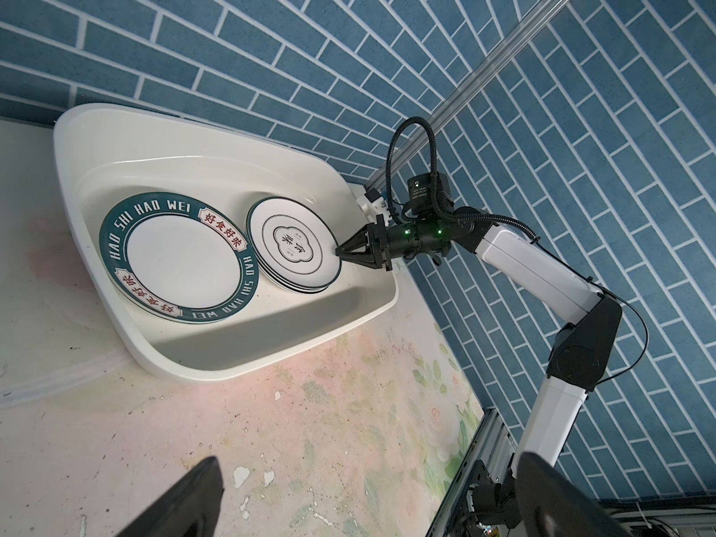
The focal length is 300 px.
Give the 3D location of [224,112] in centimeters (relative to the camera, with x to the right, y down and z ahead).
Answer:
(-21.3, -23.2, 51.2)

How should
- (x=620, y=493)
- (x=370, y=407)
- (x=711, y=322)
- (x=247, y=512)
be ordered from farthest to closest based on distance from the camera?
(x=620, y=493), (x=711, y=322), (x=370, y=407), (x=247, y=512)

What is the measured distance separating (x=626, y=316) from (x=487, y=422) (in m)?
0.393

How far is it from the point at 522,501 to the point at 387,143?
0.825 metres

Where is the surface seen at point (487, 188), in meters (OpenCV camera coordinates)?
(0.332, -0.188, 0.771)

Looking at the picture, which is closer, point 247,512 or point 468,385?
point 247,512

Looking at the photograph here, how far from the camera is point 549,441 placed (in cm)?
42.2

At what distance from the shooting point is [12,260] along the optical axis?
305 mm

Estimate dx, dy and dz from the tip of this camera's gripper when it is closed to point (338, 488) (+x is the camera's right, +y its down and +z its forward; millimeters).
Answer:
(-31, 232, 315)

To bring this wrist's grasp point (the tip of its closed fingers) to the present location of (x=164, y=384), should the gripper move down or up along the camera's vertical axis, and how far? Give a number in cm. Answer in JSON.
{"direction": "down", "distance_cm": 6.3}

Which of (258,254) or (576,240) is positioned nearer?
(258,254)

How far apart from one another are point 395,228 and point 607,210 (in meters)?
0.485

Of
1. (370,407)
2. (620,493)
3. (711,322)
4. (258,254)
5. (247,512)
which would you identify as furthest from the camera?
(620,493)

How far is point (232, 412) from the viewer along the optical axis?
1.197 ft

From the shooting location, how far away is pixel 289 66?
498 mm

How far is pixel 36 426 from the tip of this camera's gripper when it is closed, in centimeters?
33.1

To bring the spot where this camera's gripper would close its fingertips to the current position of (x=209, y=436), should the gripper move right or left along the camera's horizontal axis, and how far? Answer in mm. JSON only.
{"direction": "left", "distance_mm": 170}

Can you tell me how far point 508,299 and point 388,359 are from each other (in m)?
0.383

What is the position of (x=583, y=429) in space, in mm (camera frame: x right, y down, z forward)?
(560, 375, 701)

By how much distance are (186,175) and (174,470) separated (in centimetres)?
36.5

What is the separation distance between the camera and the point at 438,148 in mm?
832

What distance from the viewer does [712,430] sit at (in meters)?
0.563

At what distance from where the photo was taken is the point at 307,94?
0.561 metres

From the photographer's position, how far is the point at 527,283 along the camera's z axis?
444mm

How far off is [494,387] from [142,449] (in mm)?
810

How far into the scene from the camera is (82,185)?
362mm

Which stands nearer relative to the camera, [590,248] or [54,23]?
[54,23]
